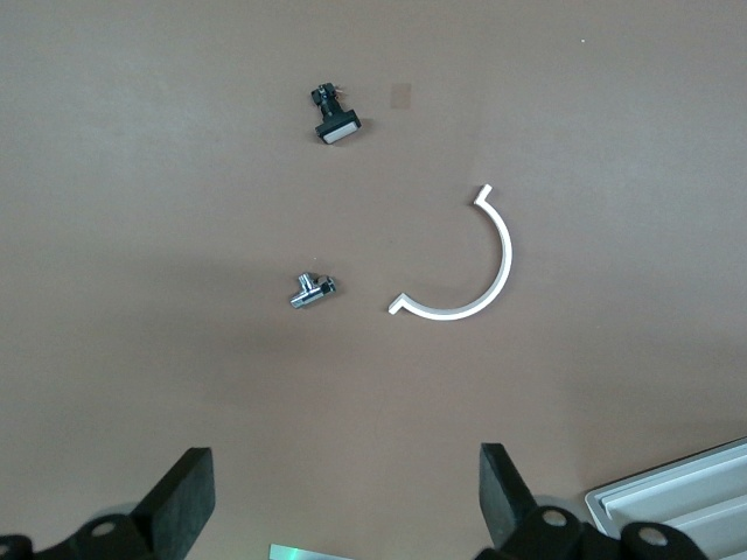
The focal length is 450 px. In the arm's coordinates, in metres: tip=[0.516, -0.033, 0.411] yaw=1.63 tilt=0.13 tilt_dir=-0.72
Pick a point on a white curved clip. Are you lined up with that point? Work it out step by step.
White curved clip: pixel (403, 300)
Going straight down, the gripper lands at: (399, 273)
Offset right in the image: about 0.004 m
Offset up in the image: about -0.030 m
Image right, in the arm's axes = (cos(yaw), sin(yaw)) = (cos(1.63), sin(1.63)) = (-0.059, 0.998)
Image up, in the arm's axes = (-sin(yaw), cos(yaw)) = (-0.998, -0.059)
Move = offset right * image right + offset up * image up = 0.004 * (-0.059, 0.998) + (-0.030) * (-0.998, -0.059) = (0.030, 0.006) m
Target = tip + move = (0.516, -0.033) + (0.030, 0.006) = (0.546, -0.027) m
Distance to move = sqrt(0.030^2 + 0.006^2) = 0.031 m
Lined up (within 0.02 m)? 0.031 >= 0.02, so no
